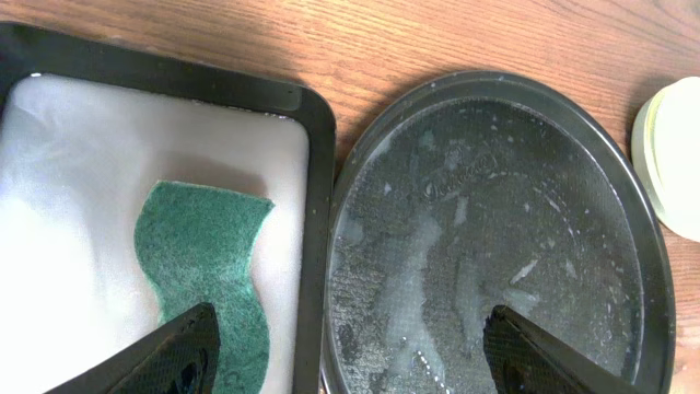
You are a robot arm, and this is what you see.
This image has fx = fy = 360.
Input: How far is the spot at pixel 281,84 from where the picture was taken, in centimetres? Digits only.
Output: 21.2
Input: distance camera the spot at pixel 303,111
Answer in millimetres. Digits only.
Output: 232
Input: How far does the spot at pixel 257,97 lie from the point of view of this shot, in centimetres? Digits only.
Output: 22.3
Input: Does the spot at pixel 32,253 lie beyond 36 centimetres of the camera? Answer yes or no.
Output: No.
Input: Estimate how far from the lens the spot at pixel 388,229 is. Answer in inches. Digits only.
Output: 10.3
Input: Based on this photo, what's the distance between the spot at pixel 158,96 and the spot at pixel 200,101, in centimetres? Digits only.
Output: 2.4
